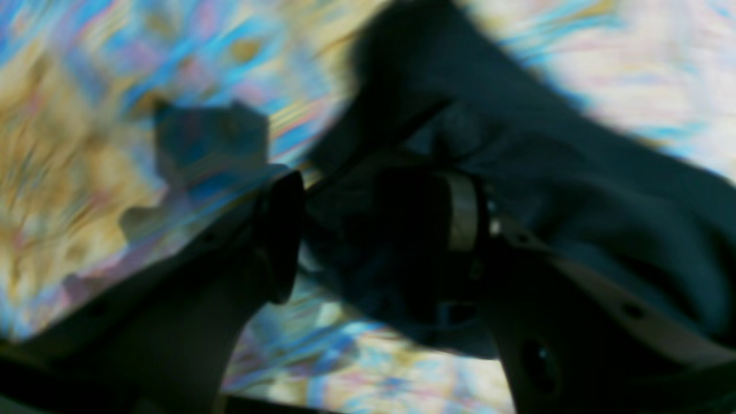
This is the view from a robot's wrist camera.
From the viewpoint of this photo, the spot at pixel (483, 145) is 13.1 centimeters away.
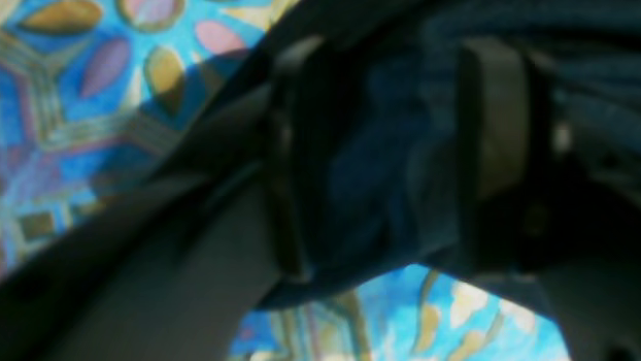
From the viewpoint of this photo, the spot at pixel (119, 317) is 6.9 centimeters away.
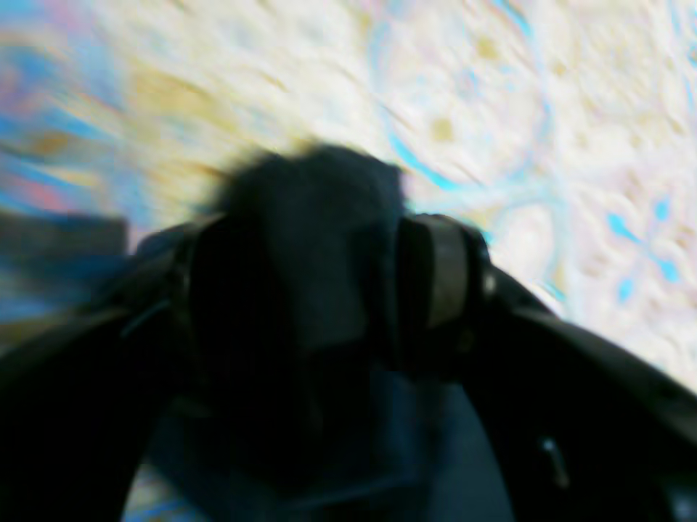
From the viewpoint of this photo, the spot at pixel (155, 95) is 12.7 centimeters away.
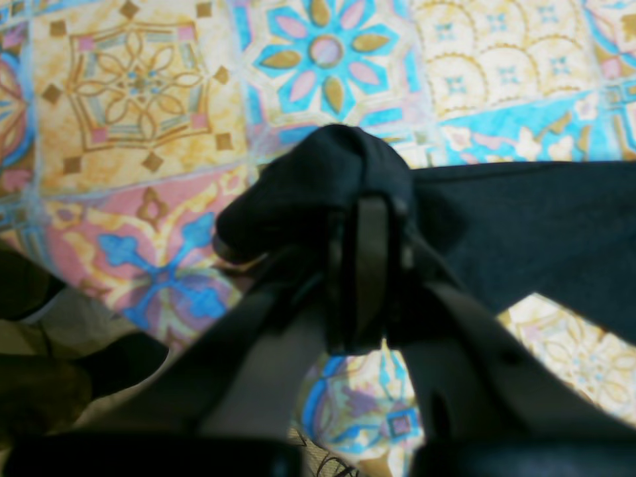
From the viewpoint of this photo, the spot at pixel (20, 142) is 17.9 centimeters away.
